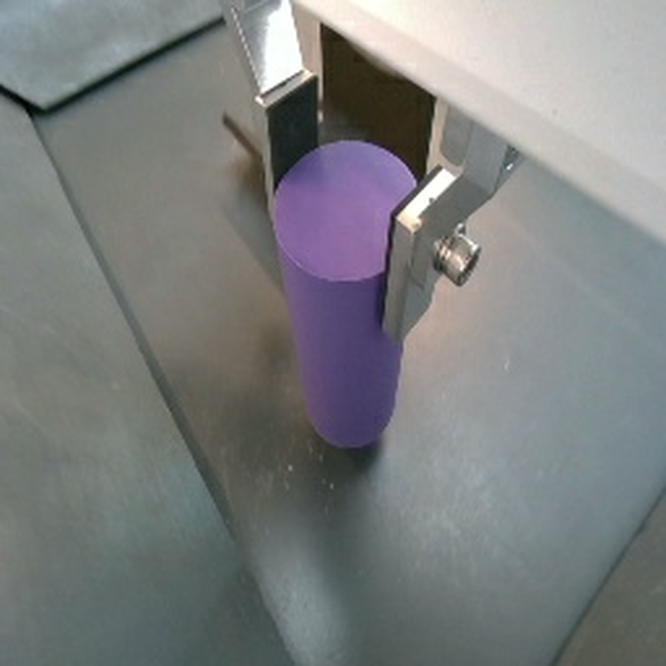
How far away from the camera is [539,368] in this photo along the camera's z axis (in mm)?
245

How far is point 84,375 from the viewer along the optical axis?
21.4cm

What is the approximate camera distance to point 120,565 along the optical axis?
0.533 ft

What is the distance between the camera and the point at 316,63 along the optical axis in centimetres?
40.2

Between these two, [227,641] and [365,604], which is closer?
[227,641]

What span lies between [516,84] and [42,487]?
0.194 meters

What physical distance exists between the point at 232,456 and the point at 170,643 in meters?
0.085

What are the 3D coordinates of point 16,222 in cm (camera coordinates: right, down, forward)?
(-20.5, -5.5, 26.6)

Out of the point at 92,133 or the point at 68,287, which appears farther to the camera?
the point at 92,133

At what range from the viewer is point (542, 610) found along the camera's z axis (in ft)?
0.624

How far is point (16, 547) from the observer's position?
0.147m

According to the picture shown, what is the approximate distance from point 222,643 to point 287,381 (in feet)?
0.374

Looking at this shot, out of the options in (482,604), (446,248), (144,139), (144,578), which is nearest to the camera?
(446,248)

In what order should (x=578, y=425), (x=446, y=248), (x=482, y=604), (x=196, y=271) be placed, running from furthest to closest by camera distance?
(x=196, y=271) > (x=578, y=425) > (x=482, y=604) > (x=446, y=248)

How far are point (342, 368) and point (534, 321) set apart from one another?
16.5 cm

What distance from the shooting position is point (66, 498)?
0.549 ft

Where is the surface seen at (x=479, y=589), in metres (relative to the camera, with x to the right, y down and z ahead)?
(0.075, 0.093, 0.195)

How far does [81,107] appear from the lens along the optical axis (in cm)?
39.1

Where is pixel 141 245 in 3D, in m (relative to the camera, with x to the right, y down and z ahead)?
(-0.139, -0.050, 0.307)

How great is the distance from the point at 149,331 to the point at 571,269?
0.288 m

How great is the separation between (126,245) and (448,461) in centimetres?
25.7

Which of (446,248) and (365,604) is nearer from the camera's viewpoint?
(446,248)

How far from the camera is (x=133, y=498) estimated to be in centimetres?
18.4
